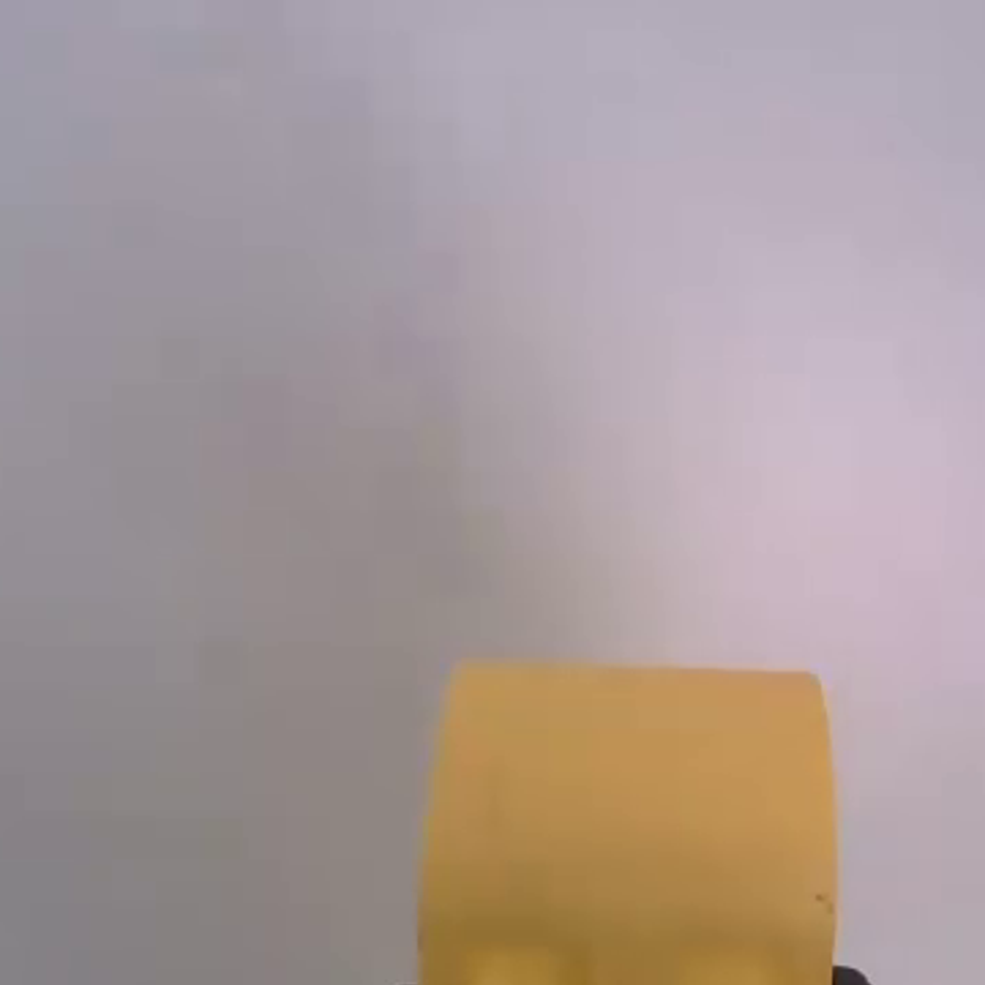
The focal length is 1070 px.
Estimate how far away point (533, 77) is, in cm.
14.1
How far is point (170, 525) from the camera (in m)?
0.15
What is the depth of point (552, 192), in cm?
14.3
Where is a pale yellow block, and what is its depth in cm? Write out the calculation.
Pixel: (631, 819)
Opposite edges: (420, 970), (829, 984)
Apparent size = sqrt((829 - 420)^2 + (984 - 970)^2) = 409 px
Physical size: about 3.1 cm
Depth = focal length * physical size / apparent size = 1070 * 3.1 / 409 = 8.1 cm
